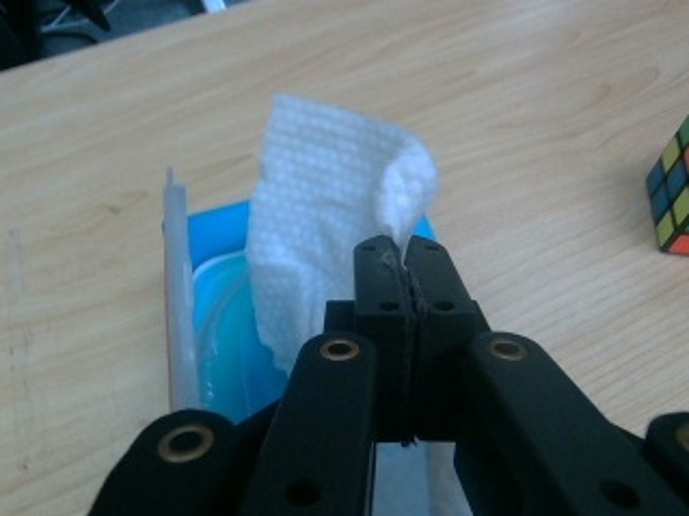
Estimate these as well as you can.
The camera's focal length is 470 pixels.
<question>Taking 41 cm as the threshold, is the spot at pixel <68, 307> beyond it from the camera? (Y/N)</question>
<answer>N</answer>
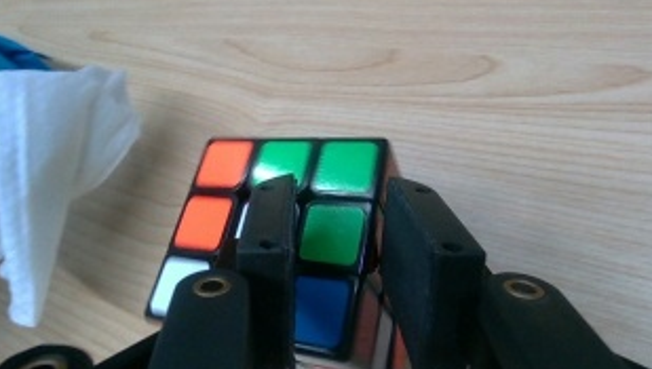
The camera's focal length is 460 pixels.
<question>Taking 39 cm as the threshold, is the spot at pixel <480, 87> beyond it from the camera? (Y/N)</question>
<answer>N</answer>
